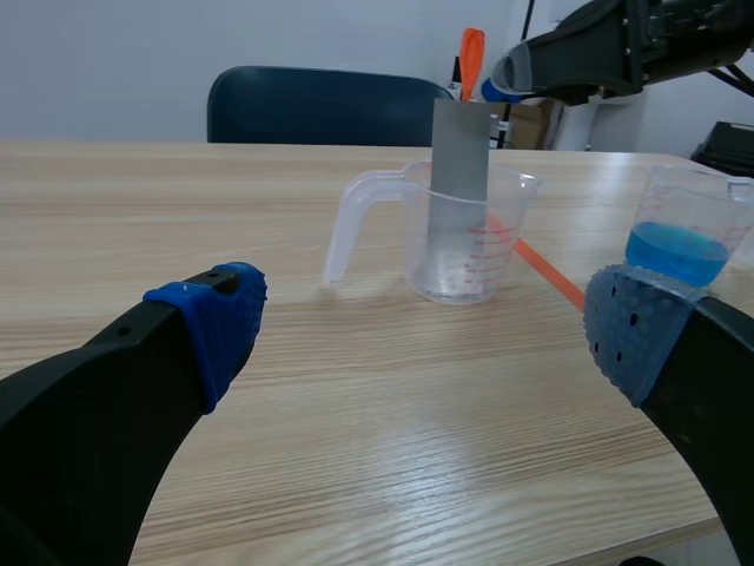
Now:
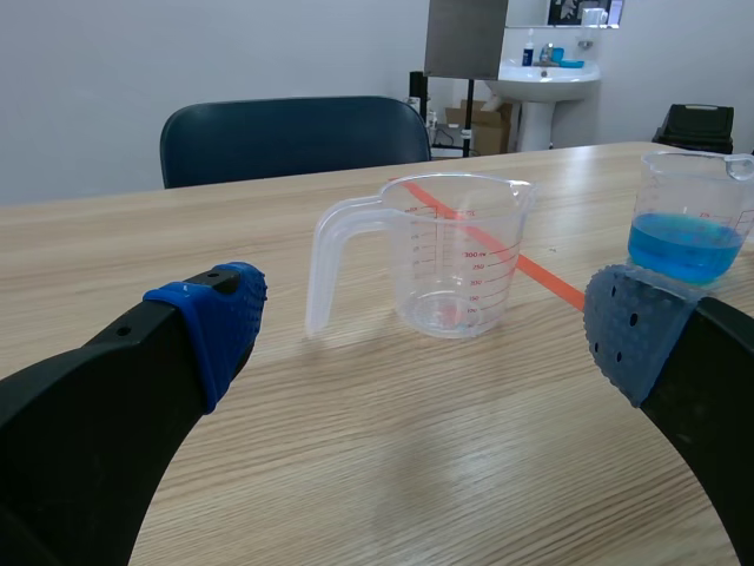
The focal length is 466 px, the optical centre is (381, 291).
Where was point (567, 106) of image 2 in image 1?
[609, 110]
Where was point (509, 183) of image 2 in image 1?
[520, 176]
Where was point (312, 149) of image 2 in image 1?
[350, 122]
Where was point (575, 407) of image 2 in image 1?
[543, 374]
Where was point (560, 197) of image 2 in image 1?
[576, 197]
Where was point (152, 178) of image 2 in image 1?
[198, 130]
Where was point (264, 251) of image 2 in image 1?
[294, 210]
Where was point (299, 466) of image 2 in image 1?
[304, 384]
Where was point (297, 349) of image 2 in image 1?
[313, 295]
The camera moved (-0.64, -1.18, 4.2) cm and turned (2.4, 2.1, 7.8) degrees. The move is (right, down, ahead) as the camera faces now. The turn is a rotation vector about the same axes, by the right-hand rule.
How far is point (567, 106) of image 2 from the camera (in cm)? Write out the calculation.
Match in image 1: (609, 110)
Lens distortion: small
With the camera's turn undone = (609, 110) rotated by (-2.4, -2.1, -7.8) degrees = (560, 108)
Parallax in x = 560 - 567 = -7 px, too small to triangulate
Depth: about 220.2 cm
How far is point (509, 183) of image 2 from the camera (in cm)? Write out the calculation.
Match in image 1: (520, 176)
Lens distortion: small
With the camera's turn undone = (520, 176) rotated by (-2.4, -2.1, -7.8) degrees = (485, 181)
Parallax in x = 485 - 509 = -24 px
Pixels from centre = 485 - 381 = 104 px
Depth = (focal length * move right - pixels from centre * move ahead) / parallax = (466 * (-0.64) - 104 * 4.2) / (-24) = (-298.24 - 436.8) / (-24) = -735.04 / (-24) = 30.6 cm
